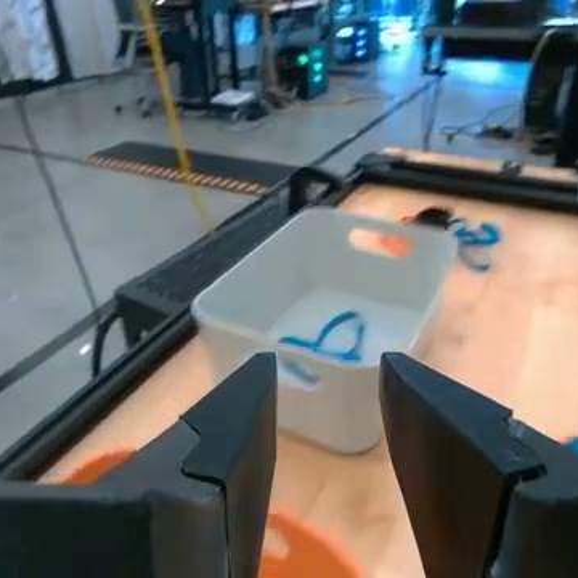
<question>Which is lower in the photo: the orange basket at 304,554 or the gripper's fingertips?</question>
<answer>the orange basket at 304,554</answer>
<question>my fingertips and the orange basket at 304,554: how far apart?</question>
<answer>approx. 13.1 cm</answer>
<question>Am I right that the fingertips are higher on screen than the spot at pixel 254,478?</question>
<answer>yes</answer>
